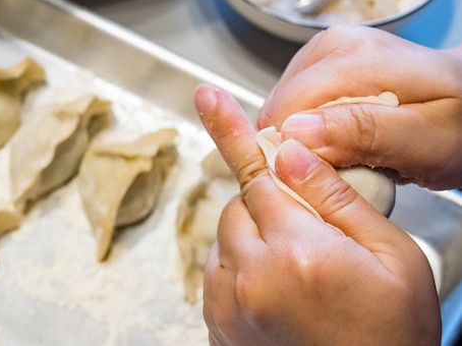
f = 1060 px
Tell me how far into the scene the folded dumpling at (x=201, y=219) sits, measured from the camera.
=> 0.53 meters
